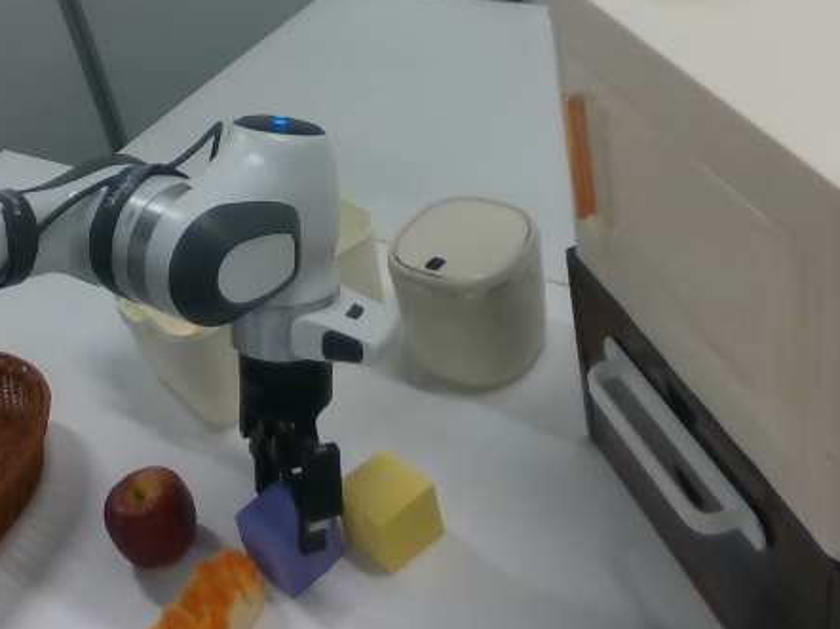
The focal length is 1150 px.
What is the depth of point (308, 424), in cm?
89.7
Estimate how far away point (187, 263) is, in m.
0.76
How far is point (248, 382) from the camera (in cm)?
89.4
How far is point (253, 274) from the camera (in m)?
0.79
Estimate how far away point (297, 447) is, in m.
0.90
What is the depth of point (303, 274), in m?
0.85
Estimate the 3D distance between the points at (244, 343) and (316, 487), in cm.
12.3
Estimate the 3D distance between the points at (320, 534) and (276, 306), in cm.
19.8
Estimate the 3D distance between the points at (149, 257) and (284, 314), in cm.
12.9
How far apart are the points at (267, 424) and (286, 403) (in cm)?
5.9
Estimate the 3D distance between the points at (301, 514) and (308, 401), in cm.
9.0
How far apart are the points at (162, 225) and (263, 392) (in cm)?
18.5
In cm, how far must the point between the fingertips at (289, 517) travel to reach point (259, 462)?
5.4
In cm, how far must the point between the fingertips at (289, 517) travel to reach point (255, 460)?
5.6
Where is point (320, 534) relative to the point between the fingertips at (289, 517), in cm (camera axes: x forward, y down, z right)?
-5.4, -0.1, 2.4
